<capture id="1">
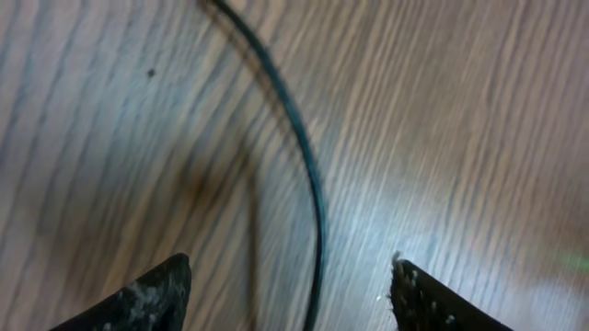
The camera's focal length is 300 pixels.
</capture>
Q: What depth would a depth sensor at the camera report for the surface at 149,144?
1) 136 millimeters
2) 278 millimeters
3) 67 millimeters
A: 1
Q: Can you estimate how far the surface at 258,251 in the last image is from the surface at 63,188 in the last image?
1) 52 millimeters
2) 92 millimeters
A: 2
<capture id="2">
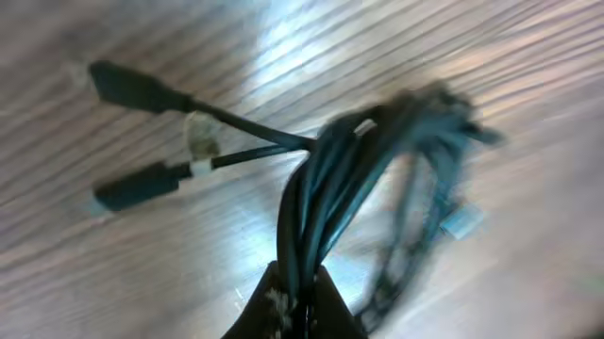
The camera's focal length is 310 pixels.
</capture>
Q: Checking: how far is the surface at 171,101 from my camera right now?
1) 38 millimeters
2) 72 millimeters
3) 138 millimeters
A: 3
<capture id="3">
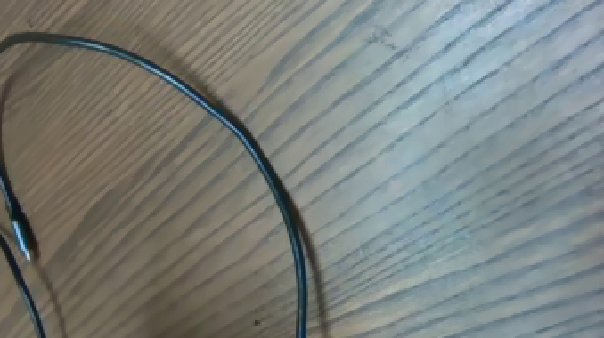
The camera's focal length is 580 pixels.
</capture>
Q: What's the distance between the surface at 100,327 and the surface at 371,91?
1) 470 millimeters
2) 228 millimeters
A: 2
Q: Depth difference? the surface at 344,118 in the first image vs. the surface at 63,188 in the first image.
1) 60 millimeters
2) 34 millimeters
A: 2
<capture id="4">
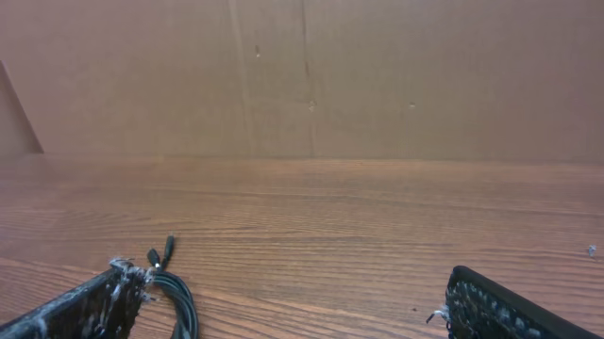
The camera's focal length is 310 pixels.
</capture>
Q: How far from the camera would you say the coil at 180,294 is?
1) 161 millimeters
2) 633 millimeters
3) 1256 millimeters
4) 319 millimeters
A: 4
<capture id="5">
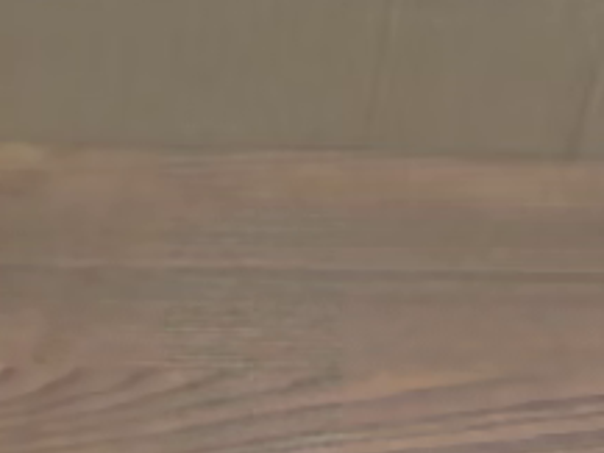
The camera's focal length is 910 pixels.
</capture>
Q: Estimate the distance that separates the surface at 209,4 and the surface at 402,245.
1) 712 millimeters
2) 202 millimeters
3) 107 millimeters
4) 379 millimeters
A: 2
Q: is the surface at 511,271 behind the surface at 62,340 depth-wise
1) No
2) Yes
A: 2
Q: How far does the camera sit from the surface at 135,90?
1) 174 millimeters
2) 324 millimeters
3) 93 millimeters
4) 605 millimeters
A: 4
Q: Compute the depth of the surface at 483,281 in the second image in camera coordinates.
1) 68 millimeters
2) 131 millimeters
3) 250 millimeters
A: 3
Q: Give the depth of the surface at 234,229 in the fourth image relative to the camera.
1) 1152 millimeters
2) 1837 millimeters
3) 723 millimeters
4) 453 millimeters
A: 4
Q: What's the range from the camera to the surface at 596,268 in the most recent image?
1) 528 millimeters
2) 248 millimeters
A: 1
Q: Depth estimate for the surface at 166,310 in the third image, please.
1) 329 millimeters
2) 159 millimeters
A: 1
